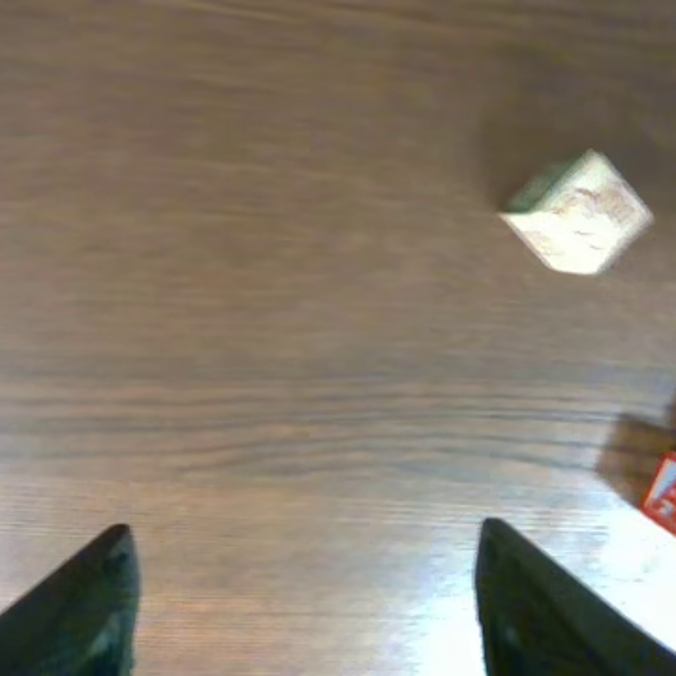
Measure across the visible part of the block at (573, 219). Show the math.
True size ~ 4.0 cm
Opposite edges: (535, 254), (620, 177)
Size in the image = sqrt((620 - 535)**2 + (254 - 177)**2) = 115 px
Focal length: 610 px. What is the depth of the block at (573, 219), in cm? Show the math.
Distance = focal length * true size / size in the image = 610 * 4.0 / 115 = 21.2 cm
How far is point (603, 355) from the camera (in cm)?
25.0
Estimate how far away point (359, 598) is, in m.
0.256
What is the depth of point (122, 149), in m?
0.218
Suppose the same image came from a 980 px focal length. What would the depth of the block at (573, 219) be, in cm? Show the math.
Distance = focal length * true size / size in the image = 980 * 4.0 / 115 = 34.1 cm
